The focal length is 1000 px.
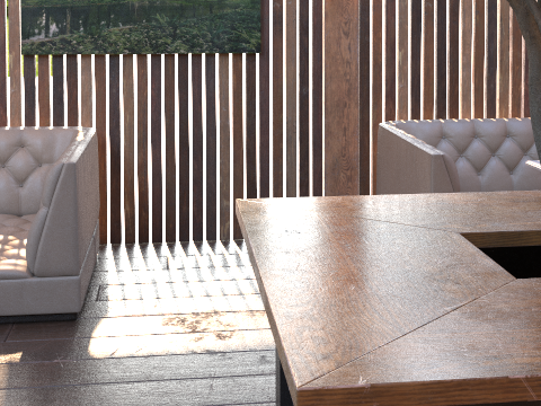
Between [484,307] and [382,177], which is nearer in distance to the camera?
[484,307]

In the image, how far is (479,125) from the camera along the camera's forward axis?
7.14 metres

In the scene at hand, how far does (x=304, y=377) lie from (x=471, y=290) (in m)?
0.68

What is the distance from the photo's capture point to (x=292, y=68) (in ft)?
23.4

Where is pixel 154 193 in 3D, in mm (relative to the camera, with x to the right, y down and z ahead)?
(-817, -75, 7195)

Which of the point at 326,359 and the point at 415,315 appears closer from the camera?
the point at 326,359

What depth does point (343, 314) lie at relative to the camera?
2.25 metres

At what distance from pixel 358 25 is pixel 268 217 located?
4.14 metres

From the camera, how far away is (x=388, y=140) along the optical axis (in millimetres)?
6625

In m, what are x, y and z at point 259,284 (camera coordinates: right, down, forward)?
(-0.03, 0.20, 2.59)

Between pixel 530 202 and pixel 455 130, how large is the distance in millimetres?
3709

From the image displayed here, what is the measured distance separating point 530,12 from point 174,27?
442 cm

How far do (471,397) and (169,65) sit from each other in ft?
17.8

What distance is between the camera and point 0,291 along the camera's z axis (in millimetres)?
5443

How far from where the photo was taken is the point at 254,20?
6957 millimetres

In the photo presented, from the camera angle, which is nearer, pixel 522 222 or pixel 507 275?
pixel 507 275

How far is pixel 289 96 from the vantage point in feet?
23.5

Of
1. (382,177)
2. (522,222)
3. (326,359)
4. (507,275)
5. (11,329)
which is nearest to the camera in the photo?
(326,359)

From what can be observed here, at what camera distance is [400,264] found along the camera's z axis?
266 centimetres

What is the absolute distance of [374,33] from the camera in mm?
7123

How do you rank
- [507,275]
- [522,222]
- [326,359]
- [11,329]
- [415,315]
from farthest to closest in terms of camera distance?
[11,329], [522,222], [507,275], [415,315], [326,359]

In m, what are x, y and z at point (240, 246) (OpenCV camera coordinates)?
(-0.21, 0.30, 7.14)

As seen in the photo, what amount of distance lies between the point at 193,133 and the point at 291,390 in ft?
17.4
